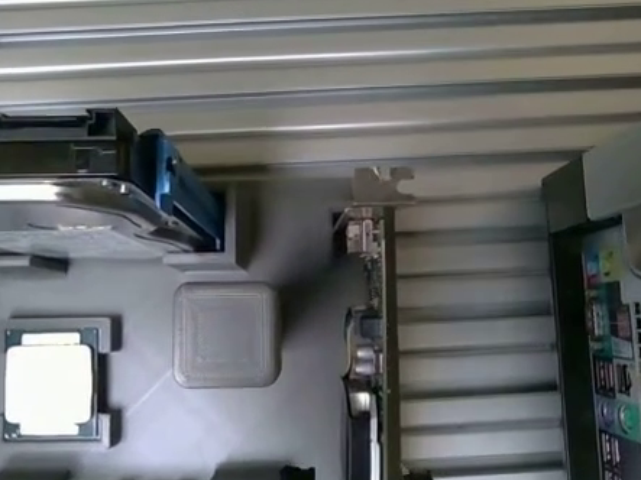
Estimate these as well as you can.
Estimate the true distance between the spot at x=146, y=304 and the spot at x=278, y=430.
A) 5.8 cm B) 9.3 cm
B
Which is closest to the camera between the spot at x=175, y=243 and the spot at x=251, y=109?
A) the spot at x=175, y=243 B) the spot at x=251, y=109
A
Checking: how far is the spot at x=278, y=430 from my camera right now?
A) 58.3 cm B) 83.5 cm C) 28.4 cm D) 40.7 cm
C
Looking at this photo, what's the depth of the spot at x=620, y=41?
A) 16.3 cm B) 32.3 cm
B
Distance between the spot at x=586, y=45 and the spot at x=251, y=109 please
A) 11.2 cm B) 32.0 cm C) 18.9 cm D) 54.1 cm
C
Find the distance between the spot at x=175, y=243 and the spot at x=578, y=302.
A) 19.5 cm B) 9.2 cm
A
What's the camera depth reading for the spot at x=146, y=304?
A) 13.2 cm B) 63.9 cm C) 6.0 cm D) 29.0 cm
D
